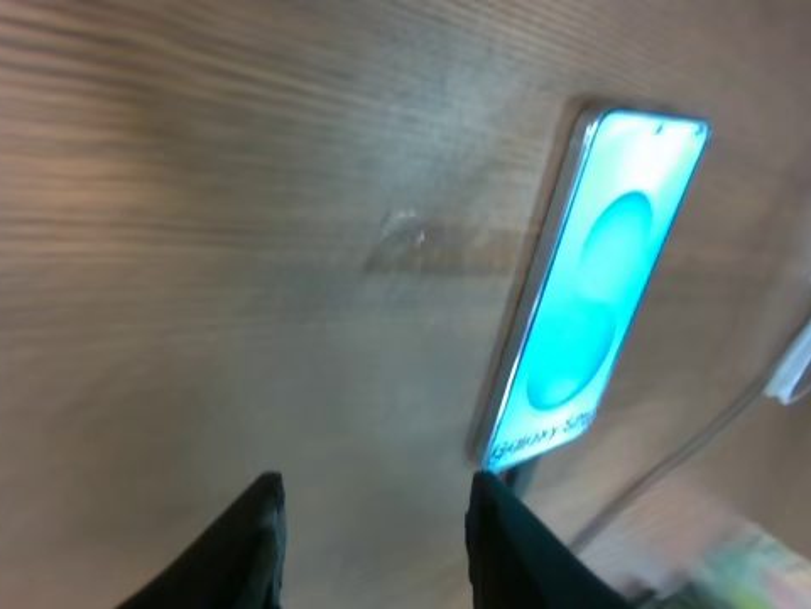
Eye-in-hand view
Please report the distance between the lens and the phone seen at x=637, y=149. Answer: Around 18.1 cm
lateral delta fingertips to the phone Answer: 8.5 cm right
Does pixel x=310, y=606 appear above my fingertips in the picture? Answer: No
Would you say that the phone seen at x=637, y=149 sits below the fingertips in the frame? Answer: No
